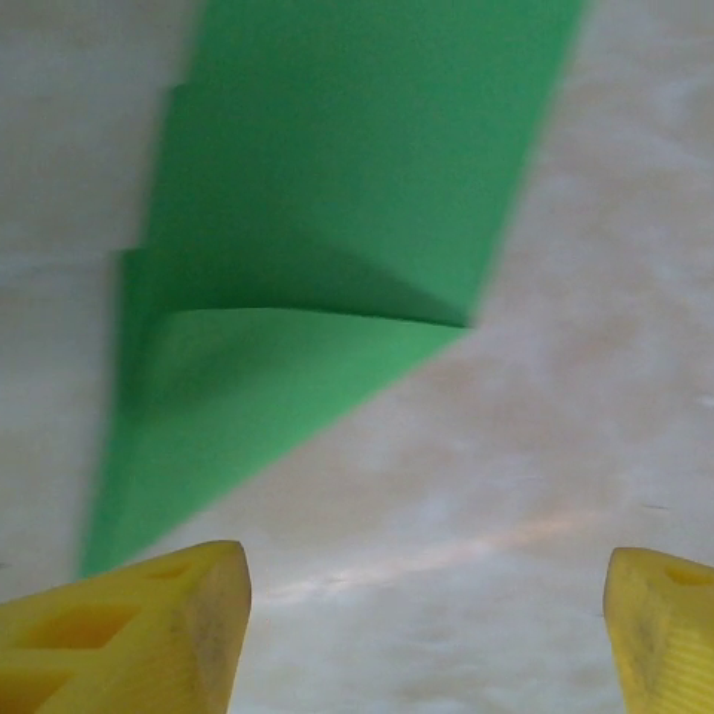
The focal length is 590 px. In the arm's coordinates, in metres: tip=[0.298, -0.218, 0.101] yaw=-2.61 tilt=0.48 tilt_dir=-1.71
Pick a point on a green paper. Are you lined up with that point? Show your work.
Green paper: at (348, 140)
Where the gripper would land: (338, 451)
Gap right in the picture ≈ 0.004 m
Gap up in the picture ≈ 0.092 m
Picture right, in the arm's axes = (cos(yaw), sin(yaw)) = (cos(-2.61), sin(-2.61)) = (-0.862, -0.507)
Picture up, in the arm's axes = (-sin(yaw), cos(yaw)) = (0.507, -0.862)
Move = gap right * picture right + gap up * picture up = 0.004 * (-0.862, -0.507) + 0.092 * (0.507, -0.862) = (0.043, -0.081) m
Target = tip + move = (0.298, -0.218) + (0.043, -0.081) = (0.341, -0.299) m
Length of the move = sqrt(0.043^2 + (-0.081)^2) = 0.092 m
Lined up (within 0.02 m)? 0.092 >= 0.02, so no
